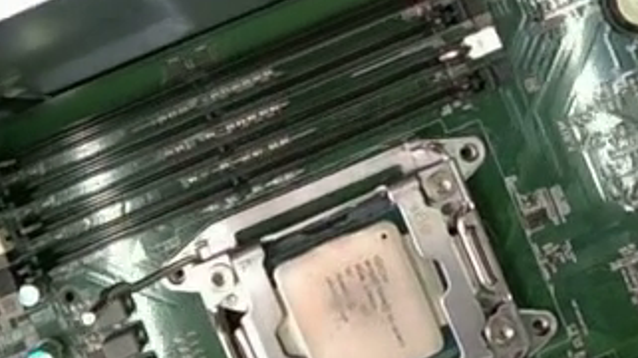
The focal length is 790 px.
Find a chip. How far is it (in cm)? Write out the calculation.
Pixel: (362, 321)
Endpoints: (295, 337), (420, 281)
Size in the image = sqrt((420 - 295)^2 + (337 - 281)^2) = 137 px
Real size: about 3.9 cm
Depth = focal length * real size / size in the image = 790 * 3.9 / 137 = 22.5 cm
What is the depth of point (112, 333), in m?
0.230
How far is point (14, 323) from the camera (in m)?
0.233
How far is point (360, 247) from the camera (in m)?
0.226
